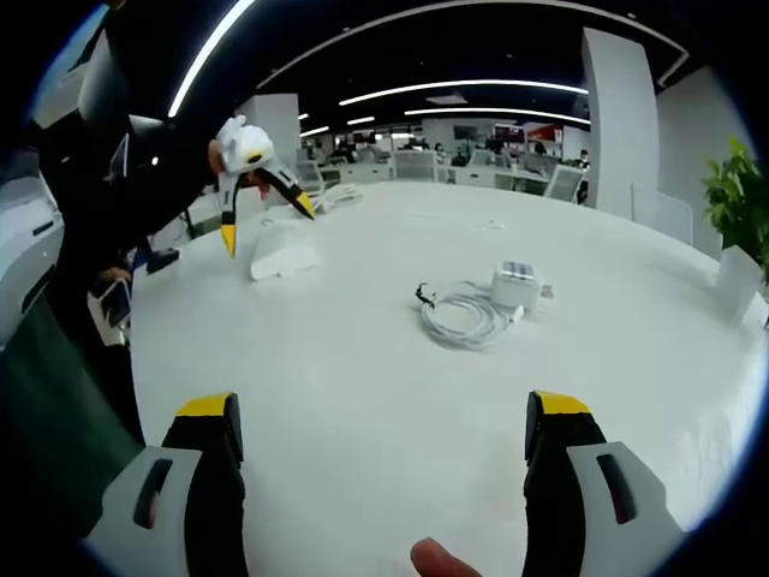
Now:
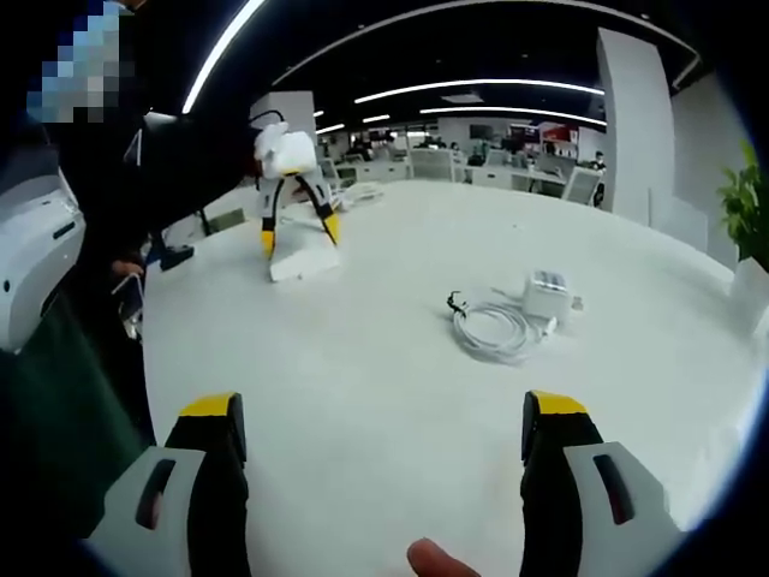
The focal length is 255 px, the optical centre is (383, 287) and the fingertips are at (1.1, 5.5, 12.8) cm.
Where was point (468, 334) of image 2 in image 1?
[435, 324]
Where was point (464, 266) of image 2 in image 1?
[438, 262]
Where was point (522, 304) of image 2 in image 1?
[490, 294]
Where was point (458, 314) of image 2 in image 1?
[426, 305]
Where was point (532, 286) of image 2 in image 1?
[500, 276]
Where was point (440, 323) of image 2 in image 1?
[410, 315]
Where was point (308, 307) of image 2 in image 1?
[286, 304]
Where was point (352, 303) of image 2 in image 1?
[328, 299]
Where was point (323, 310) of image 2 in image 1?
[301, 306]
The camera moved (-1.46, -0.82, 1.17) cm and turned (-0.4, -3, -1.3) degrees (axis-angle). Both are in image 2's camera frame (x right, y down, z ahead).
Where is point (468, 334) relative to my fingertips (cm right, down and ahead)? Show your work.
Same point in image 1: (435, 324)
Lens distortion: too large to triangulate
Estimated depth ≈ 19.2 cm
Right of the camera ≈ 6.7 cm
Down from the camera ≈ 3.7 cm
From the fingertips = (right, down, depth) − fingertips = (6.7, 3.7, 19.2) − (1.1, 5.5, 12.8) = (5.6, -1.8, 6.4) cm
Between the fingers? no
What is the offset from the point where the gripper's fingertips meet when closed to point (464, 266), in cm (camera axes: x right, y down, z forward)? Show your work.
Same point in image 1: (438, 262)
Lens distortion: too large to triangulate
Estimated depth ≈ 31.2 cm
Right of the camera ≈ 10.3 cm
Down from the camera ≈ -2.7 cm
From the fingertips = (right, down, depth) − fingertips = (10.3, -2.7, 31.2) − (1.1, 5.5, 12.8) = (9.2, -8.2, 18.4) cm
Between the fingers? no
